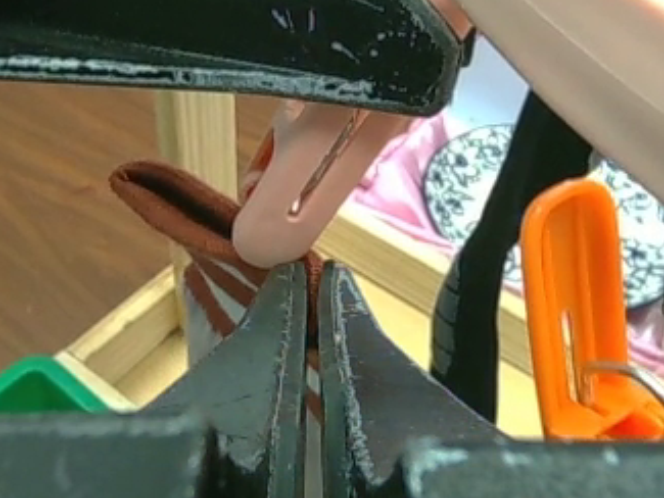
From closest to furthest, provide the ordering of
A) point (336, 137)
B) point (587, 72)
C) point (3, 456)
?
point (3, 456), point (587, 72), point (336, 137)

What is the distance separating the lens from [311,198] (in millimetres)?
137

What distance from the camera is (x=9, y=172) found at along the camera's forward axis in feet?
2.165

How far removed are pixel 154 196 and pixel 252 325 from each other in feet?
0.204

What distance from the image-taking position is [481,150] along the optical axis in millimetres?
708

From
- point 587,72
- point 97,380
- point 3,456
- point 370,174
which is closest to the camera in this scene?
point 3,456

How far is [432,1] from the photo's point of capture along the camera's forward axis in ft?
0.387

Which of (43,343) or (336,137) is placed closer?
(336,137)

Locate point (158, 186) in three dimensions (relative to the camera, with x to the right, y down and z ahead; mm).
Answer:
(-35, -13, 163)

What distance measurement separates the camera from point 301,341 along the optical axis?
108 millimetres

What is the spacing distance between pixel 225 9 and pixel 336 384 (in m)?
0.058

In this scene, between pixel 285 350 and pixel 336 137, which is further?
pixel 336 137

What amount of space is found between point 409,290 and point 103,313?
0.721 feet

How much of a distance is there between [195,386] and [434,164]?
601mm

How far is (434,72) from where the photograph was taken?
115 mm

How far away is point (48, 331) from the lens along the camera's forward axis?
557 mm

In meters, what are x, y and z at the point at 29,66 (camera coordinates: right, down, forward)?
(-0.045, -0.027, 0.117)

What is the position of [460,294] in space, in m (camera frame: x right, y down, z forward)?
(0.053, 0.019, 0.337)

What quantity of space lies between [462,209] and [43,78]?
0.562m

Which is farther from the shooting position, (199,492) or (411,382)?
(411,382)

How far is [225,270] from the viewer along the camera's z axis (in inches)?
6.13

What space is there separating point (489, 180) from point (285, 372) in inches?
24.43

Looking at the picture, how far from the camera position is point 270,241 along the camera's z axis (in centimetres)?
14.1
